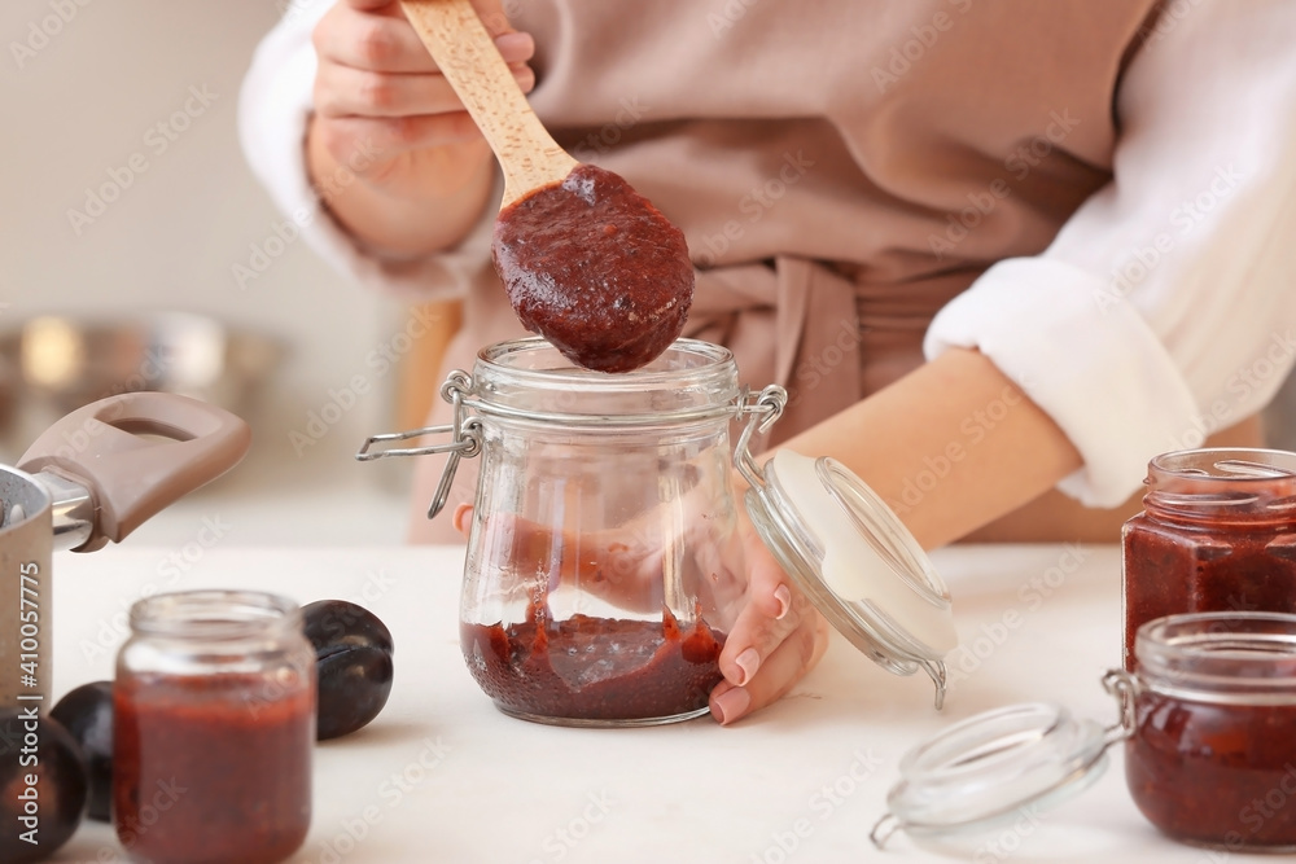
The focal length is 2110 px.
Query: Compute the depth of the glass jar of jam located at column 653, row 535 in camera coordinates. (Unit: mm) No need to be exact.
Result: ~735 mm
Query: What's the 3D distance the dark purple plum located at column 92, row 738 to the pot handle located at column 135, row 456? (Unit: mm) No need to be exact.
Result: ~119 mm
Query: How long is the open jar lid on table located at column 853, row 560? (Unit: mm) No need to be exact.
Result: ~114 mm
